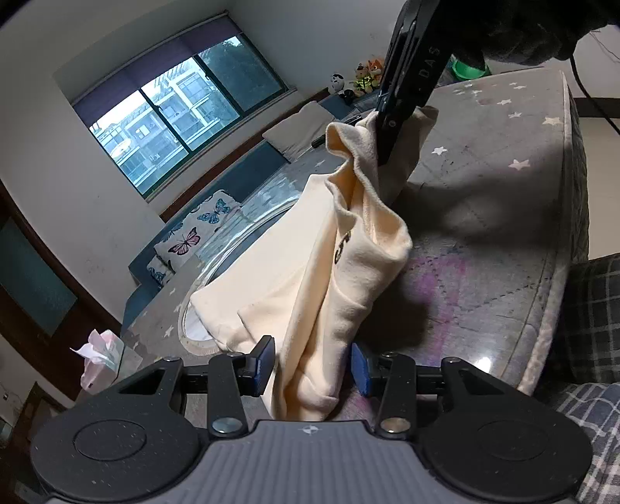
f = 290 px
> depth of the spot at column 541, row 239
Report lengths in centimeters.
13.9 cm.
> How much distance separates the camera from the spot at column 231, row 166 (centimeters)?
Close to 204.9 cm.
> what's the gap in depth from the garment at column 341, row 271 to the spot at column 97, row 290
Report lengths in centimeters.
by 152.8 cm
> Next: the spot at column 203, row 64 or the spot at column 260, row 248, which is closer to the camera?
It's the spot at column 260, row 248.
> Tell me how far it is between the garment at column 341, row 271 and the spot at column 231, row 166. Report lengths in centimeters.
They're about 216.6 cm apart.
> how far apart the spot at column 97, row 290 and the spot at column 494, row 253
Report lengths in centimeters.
Roughly 227.4 cm.
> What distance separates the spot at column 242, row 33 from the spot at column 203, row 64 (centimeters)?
Around 66.4 cm.
